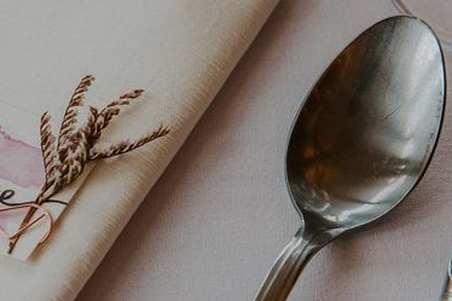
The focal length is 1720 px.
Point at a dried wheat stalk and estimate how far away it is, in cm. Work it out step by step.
Pixel: (81, 142)
Edges: (7, 249), (142, 90)
Span in the image = sqrt((142 - 7)^2 + (249 - 90)^2) = 209 px
Real span ≈ 6.2 cm
Depth = focal length * real span / span in the image = 1720 * 6.2 / 209 = 51.0 cm
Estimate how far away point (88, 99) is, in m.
0.522
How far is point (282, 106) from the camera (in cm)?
53.9
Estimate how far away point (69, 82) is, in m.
0.526
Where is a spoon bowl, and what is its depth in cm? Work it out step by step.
Pixel: (368, 127)
Edges: (317, 229), (421, 21)
Span in the image = sqrt((421 - 317)^2 + (229 - 21)^2) = 233 px
Real span ≈ 7.0 cm
Depth = focal length * real span / span in the image = 1720 * 7.0 / 233 = 51.7 cm
